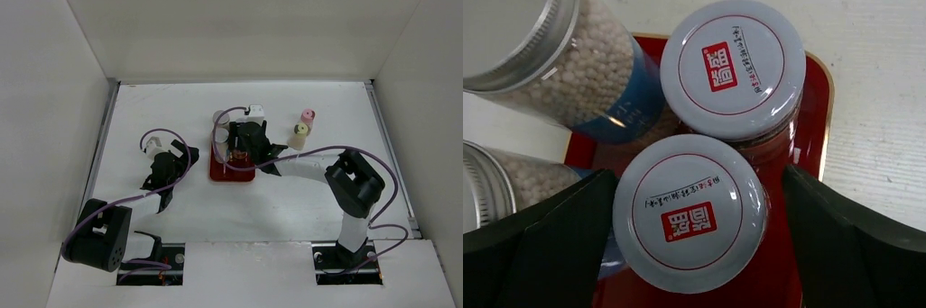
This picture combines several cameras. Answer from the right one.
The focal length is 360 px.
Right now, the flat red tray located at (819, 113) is 106 millimeters from the gripper tips.
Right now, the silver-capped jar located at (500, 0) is 93 millimeters from the gripper tips.
